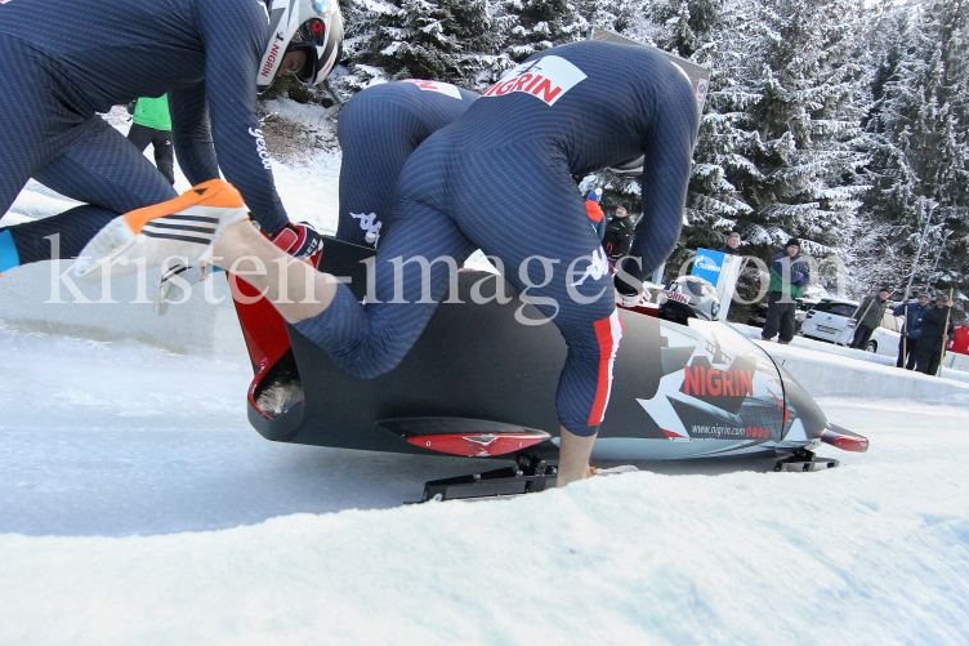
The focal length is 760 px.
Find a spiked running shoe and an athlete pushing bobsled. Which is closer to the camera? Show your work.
Spiked running shoe: pixel (165, 231), depth ≈ 141.6 cm
Athlete pushing bobsled: pixel (486, 212), depth ≈ 166.6 cm
Depths: 141.6 < 166.6
Closer: spiked running shoe
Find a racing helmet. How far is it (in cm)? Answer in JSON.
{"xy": [299, 22], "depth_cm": 177.6}
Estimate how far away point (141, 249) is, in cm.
139.9
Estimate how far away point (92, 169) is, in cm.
174.8
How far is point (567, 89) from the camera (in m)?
1.72
